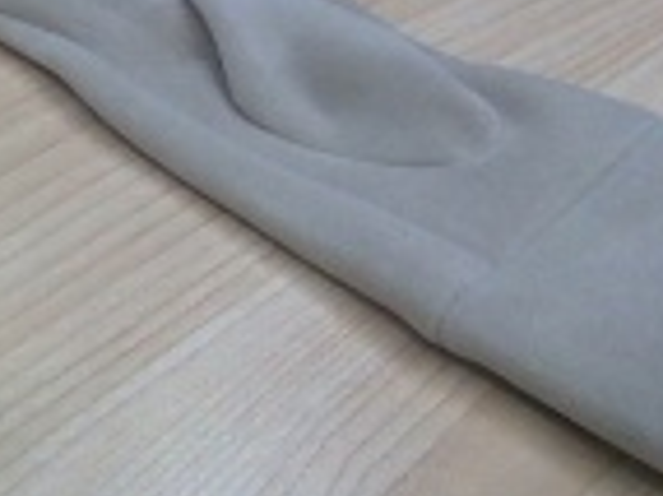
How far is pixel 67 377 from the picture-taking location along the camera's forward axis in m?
0.171

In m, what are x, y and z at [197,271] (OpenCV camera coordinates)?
(-0.026, 0.004, 0.195)

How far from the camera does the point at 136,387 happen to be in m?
0.171

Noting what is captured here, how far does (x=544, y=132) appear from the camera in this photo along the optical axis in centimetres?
23.5

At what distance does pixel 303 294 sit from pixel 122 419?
4.4 cm

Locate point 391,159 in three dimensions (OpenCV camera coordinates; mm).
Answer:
(13, -20, 228)

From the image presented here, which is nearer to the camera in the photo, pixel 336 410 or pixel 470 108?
pixel 336 410

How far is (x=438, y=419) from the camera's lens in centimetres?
17.4

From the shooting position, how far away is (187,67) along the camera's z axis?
9.52 inches

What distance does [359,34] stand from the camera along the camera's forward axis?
0.235 metres

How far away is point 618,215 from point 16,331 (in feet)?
0.414

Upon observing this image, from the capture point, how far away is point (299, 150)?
22.9cm

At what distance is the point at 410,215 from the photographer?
0.216m

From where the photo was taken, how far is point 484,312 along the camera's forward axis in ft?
0.634

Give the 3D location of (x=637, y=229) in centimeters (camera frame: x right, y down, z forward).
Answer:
(6.3, -0.5, 21.7)

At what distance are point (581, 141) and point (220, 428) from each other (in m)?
0.115

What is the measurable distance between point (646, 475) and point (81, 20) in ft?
0.521

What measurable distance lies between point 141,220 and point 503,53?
0.385ft
